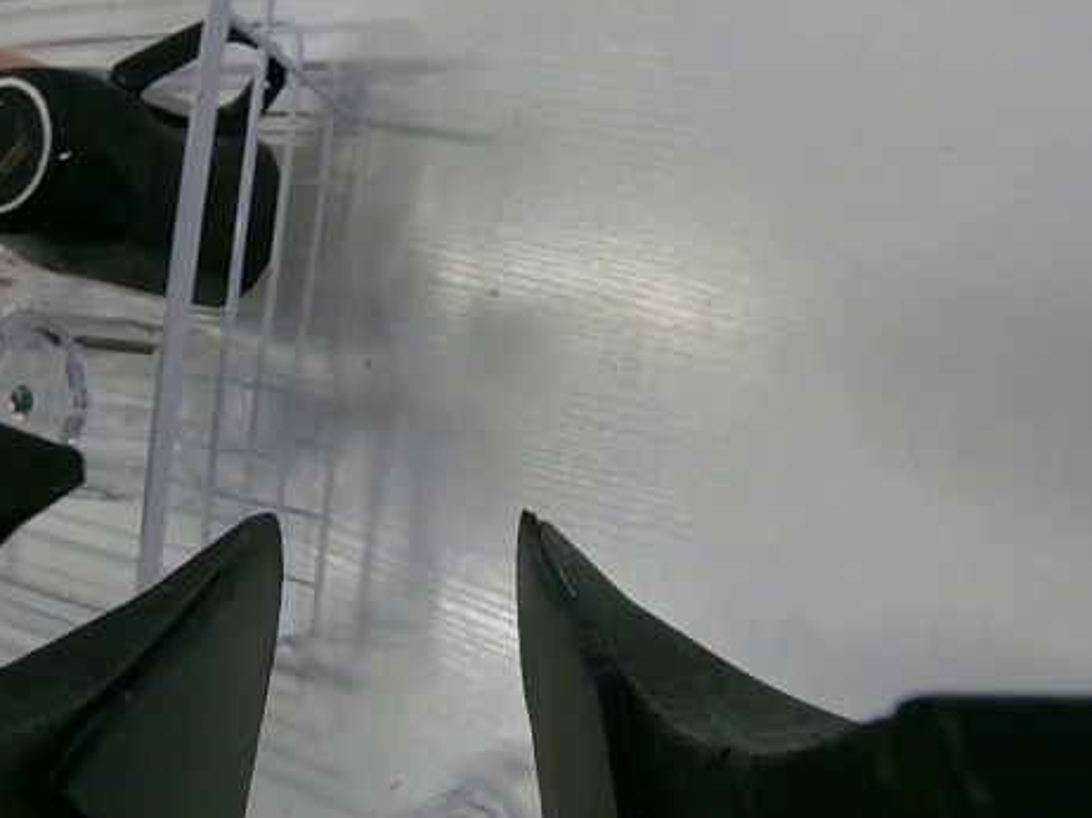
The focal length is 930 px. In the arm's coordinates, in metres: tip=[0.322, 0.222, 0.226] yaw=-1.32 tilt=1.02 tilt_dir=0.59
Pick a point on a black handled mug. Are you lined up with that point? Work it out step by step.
Black handled mug: pixel (69, 164)
Going straight down, the gripper lands at: (699, 507)
Error right in the picture ≈ -0.176 m
Error up in the picture ≈ 0.115 m
Picture right, in the arm's axes = (cos(yaw), sin(yaw)) = (cos(-1.32), sin(-1.32)) = (0.248, -0.969)
Picture up, in the arm's axes = (-sin(yaw), cos(yaw)) = (0.969, 0.248)
Move = error right × picture right + error up × picture up = -0.176 × (0.248, -0.969) + 0.115 × (0.969, 0.248) = (0.068, 0.199) m
Target = tip + move = (0.322, 0.222) + (0.068, 0.199) = (0.390, 0.421) m
Length of the move = √(0.068² + 0.199²) = 0.210 m
Lined up (within 0.02 m)? 0.210 ≥ 0.02, so no
